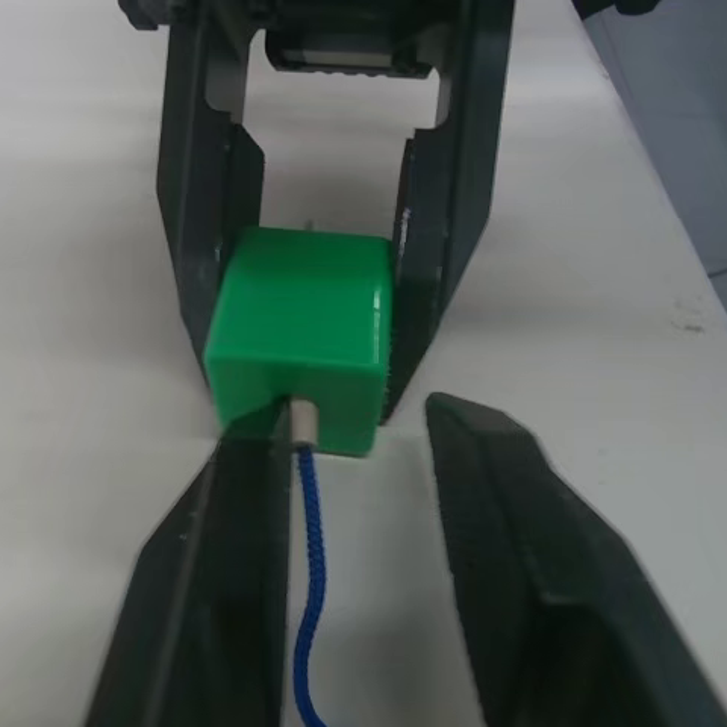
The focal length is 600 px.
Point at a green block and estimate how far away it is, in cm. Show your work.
Location: (302, 317)
Endpoints: (210, 331), (388, 348)
Span in the image = sqrt((388 - 210)^2 + (348 - 331)^2) = 179 px
True span ≈ 2.9 cm
Depth = focal length * true span / span in the image = 600 * 2.9 / 179 = 9.7 cm
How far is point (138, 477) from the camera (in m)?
0.113
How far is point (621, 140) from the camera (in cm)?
17.9
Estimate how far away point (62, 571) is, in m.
0.104
